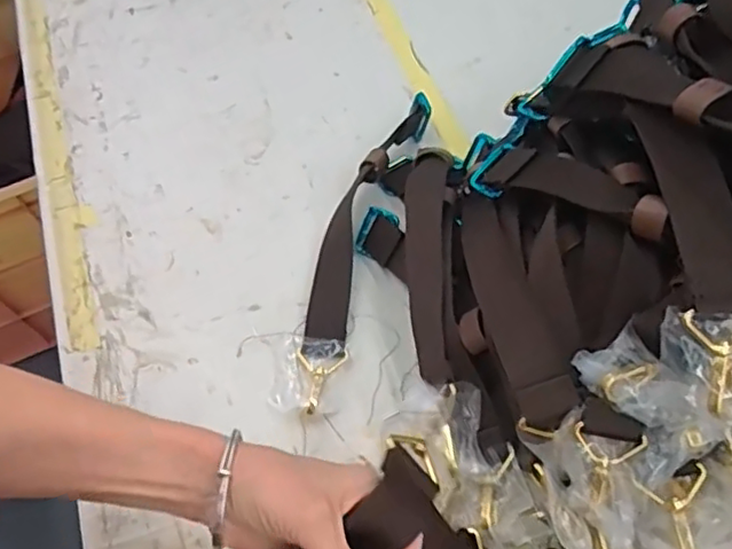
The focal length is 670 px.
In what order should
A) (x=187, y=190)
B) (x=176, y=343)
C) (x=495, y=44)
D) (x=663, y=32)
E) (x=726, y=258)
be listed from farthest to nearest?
1. (x=495, y=44)
2. (x=187, y=190)
3. (x=176, y=343)
4. (x=663, y=32)
5. (x=726, y=258)

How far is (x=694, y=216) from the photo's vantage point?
37.8 centimetres

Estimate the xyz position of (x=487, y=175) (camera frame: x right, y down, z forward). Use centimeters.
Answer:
(8.9, -7.2, 49.9)

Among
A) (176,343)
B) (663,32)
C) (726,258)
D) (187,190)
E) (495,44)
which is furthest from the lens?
(495,44)

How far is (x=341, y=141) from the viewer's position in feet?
2.194

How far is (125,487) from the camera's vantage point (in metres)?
0.327

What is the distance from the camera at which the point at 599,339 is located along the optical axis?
1.357ft

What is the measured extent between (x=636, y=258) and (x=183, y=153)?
17.87 inches

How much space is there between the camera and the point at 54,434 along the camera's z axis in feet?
1.044

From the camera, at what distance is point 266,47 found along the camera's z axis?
2.465 ft

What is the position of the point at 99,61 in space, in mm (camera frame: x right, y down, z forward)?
(-299, -238, 750)

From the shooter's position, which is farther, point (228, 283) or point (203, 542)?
point (228, 283)

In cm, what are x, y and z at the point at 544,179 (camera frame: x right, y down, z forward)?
(11.9, -6.3, 45.2)

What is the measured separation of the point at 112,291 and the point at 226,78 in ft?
0.913

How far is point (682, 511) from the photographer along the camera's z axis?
40.7 cm

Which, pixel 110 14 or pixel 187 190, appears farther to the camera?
pixel 110 14

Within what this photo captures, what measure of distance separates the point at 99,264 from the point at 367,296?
24.7 cm

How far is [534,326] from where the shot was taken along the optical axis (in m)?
0.446

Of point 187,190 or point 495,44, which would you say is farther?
point 495,44

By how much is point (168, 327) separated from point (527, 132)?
0.336m

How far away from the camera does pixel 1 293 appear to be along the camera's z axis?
1.230 metres

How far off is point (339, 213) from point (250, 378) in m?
0.170
